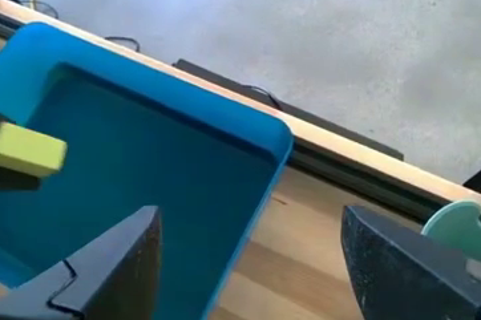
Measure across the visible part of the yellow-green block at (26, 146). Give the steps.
Physical size ~ 2.0 cm
Endpoints: (19, 170), (31, 131)
Size in pixels = sqrt((31 - 19)**2 + (170 - 131)**2) = 41 px
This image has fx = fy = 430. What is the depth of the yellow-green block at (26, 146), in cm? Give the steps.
Depth = focal length * physical size / size in pixels = 430 * 2.0 / 41 = 21.0 cm
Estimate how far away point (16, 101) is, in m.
0.39
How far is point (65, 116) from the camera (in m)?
0.40
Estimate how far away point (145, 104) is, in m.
0.40
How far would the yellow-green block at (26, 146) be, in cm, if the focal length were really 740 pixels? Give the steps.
Depth = focal length * physical size / size in pixels = 740 * 2.0 / 41 = 36.1 cm
